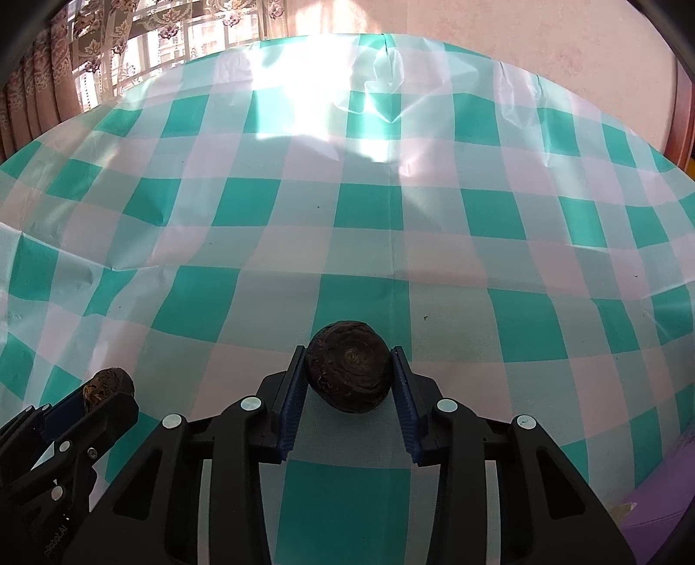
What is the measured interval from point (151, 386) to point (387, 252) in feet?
0.60

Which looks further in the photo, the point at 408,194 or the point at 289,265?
the point at 408,194

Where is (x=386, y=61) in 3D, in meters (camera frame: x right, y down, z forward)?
(0.038, -0.232, 0.199)

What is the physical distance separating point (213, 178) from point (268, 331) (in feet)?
0.60

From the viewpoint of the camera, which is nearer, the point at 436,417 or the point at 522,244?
the point at 436,417

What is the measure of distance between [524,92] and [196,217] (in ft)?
1.23

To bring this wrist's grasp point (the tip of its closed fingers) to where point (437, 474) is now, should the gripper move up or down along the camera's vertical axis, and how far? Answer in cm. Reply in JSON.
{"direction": "down", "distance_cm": 4.9}

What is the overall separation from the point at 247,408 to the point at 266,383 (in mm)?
19

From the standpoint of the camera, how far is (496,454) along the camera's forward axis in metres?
0.06

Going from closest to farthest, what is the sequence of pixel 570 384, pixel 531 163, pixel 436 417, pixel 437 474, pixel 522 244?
1. pixel 436 417
2. pixel 437 474
3. pixel 570 384
4. pixel 522 244
5. pixel 531 163

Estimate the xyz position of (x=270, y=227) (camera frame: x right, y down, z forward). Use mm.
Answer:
(-66, -51, 212)

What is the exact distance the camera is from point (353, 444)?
0.11 m

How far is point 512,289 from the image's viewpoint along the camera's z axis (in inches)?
6.58

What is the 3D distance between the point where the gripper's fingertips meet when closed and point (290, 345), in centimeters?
3.7

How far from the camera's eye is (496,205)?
21.3 cm

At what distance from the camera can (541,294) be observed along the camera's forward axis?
0.16 m

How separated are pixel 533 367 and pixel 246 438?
15.4 cm

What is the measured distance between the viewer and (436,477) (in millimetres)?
95

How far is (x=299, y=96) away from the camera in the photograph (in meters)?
0.22

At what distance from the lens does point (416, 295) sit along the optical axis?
0.17 m

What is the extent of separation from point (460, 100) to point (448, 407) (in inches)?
11.02

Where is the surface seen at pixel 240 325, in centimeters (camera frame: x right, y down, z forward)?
(-6.6, 2.3, 15.2)

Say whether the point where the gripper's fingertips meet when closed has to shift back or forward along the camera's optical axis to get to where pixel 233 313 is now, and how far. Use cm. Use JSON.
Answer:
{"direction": "forward", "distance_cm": 2.8}

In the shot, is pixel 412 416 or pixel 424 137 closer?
pixel 412 416

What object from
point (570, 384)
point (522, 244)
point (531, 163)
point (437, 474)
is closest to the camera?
point (437, 474)

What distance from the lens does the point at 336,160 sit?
0.24 m

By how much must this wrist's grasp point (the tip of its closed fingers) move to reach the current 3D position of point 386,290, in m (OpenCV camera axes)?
(0.022, -0.035, 0.038)
